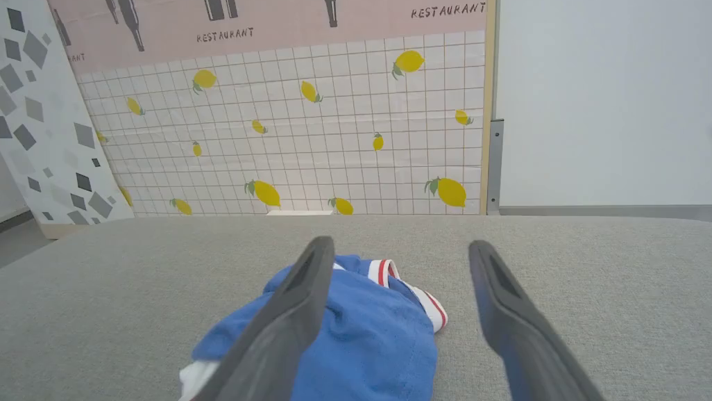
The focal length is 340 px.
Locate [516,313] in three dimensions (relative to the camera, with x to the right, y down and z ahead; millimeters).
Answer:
(37, 26, 74)

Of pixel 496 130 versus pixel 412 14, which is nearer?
pixel 412 14

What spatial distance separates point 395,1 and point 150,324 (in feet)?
2.686

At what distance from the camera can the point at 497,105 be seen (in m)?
0.988

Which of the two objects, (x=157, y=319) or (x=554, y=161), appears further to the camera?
(x=554, y=161)

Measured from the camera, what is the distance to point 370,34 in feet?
2.836

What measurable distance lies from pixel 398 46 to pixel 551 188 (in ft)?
2.125

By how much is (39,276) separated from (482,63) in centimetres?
91.2

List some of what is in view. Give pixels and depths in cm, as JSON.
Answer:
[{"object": "garment", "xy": [368, 350], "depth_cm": 18.9}]

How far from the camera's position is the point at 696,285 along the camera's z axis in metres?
0.277

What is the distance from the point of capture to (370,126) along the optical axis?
3.126ft

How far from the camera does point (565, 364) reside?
6.1 centimetres

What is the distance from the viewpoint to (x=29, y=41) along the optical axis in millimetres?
1117

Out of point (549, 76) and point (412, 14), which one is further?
point (549, 76)

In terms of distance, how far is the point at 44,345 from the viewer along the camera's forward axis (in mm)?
326

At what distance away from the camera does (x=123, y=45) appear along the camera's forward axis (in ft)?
3.420

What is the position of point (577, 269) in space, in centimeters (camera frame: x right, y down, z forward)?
(22.0, 6.9, 31.7)

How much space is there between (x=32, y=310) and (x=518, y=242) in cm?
54.7
